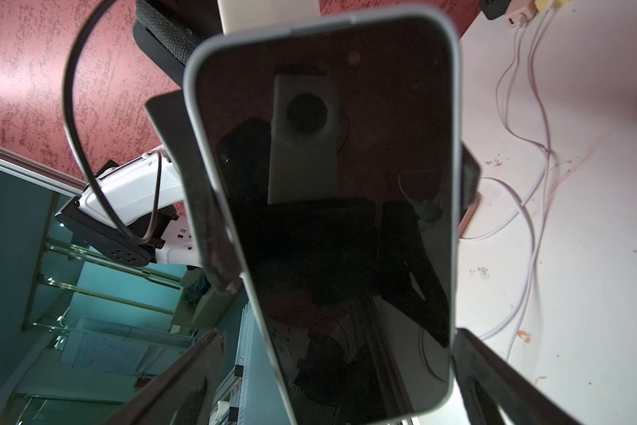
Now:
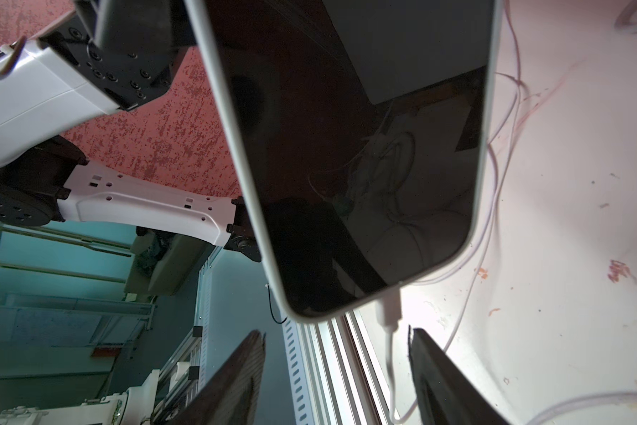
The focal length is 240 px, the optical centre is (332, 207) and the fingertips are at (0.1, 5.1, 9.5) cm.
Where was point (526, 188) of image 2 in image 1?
[563, 252]
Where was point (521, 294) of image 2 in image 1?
[568, 363]
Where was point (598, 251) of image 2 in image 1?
out of view
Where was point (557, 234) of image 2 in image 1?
[601, 303]
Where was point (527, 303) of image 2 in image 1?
[575, 374]
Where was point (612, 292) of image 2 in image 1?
out of view
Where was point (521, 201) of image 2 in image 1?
[560, 266]
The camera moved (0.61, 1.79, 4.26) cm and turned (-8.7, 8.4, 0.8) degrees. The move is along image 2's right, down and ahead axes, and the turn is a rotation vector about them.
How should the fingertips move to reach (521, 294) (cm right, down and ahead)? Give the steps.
Match in image 1: (568, 363)
Lens distortion: small
Corrected for the turn = (568, 363) rotated by (8.7, -8.4, -0.8) degrees = (495, 299)
Shift in x = 495 − 521 = -26 px
Pixels from centre = 495 − 332 = 163 px
Depth = (focal length × move right − pixels from centre × move ahead) ÷ shift = (240 × 0.61 − 163 × 4.26) ÷ (-26) = (146.4 − 694.38) ÷ (-26) = -547.98 ÷ (-26) = 21.1 cm
Right of the camera ≈ 16.7 cm
Down from the camera ≈ 7.1 cm
From the fingertips = (right, down, depth) − fingertips = (16.7, 7.1, 21.1) − (0.1, 5.1, 9.5) = (16.6, 2.0, 11.6) cm
Between the fingers? no
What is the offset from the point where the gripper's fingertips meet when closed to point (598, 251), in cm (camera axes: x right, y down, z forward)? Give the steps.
Match in image 1: out of view, so can't triangulate
Depth ≈ 19.1 cm
Right of the camera ≈ 21.2 cm
Down from the camera ≈ 3.2 cm
From the fingertips = (right, down, depth) − fingertips = (21.2, 3.2, 19.1) − (0.1, 5.1, 9.5) = (21.1, -1.9, 9.6) cm
Between the fingers? no
